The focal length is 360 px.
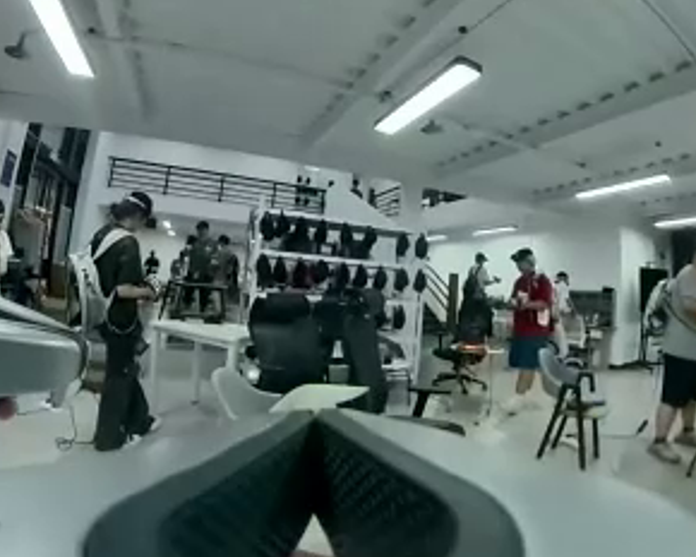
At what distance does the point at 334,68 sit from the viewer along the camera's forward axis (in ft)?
8.563

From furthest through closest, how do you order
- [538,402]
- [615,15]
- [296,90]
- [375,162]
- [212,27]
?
[375,162] > [538,402] > [296,90] > [212,27] > [615,15]

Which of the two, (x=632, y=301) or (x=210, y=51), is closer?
(x=210, y=51)

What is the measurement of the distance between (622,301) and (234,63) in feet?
19.382

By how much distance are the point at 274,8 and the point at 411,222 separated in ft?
10.387

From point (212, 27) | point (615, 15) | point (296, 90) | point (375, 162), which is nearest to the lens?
point (615, 15)

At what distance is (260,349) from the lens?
2.238m

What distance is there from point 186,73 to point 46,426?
3032mm

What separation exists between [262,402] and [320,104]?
2.804 metres

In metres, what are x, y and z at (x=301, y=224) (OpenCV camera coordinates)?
(-0.474, -0.548, 3.624)

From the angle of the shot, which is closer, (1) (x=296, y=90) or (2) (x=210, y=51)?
(2) (x=210, y=51)

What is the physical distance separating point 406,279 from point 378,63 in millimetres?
2375

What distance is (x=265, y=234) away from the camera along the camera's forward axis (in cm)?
343.9

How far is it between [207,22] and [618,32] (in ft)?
9.193

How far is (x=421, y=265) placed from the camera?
4.183 metres

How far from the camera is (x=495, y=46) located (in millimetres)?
2169

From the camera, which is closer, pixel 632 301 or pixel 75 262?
pixel 75 262

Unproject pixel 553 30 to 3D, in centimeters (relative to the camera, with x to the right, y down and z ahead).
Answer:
(138.9, -158.0, 189.6)

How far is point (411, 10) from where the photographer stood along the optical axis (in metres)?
1.893

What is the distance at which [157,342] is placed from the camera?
260.4cm

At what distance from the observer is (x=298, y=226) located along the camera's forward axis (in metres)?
3.617

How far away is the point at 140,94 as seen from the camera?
2856mm

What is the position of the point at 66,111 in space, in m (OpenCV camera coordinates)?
(-3.122, -1.792, 3.055)
